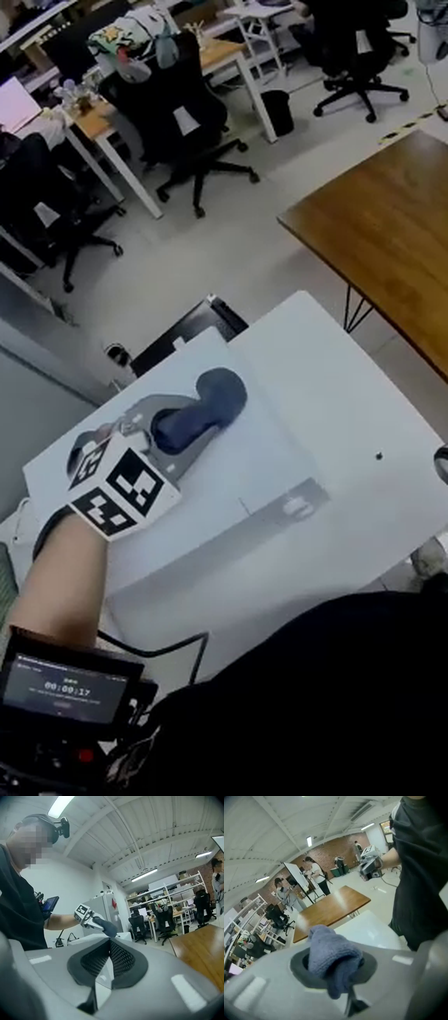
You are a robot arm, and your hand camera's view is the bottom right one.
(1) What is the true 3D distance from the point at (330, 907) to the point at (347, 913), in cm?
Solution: 25.8cm
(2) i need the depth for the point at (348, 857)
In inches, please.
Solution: 142.0in
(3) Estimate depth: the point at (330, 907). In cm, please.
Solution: 81.2cm
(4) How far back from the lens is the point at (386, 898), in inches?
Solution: 58.1in
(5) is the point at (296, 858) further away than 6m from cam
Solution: No
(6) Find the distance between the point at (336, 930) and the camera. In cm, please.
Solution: 51.7cm
